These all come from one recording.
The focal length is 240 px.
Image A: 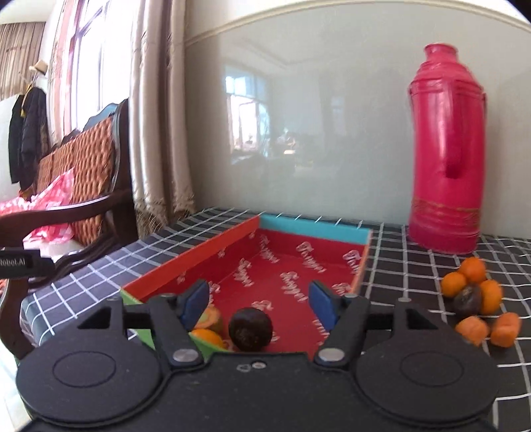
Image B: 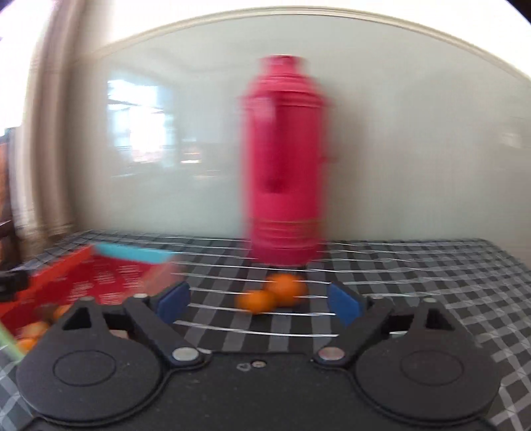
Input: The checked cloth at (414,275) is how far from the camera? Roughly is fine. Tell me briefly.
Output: Estimated at 35 cm.
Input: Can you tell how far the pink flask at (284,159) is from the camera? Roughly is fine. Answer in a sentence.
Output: It's roughly 36 cm from the lens.
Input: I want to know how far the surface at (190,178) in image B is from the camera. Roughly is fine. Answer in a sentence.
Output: The camera is 55 cm from the surface at (190,178) in image B.
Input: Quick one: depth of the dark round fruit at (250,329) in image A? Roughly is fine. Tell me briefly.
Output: Close to 17 cm.
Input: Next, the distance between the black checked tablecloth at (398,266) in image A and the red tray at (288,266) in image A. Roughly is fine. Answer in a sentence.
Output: I'd say 16 cm.
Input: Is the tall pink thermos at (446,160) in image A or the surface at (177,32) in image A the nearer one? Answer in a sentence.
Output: It looks like the tall pink thermos at (446,160) in image A is nearer.
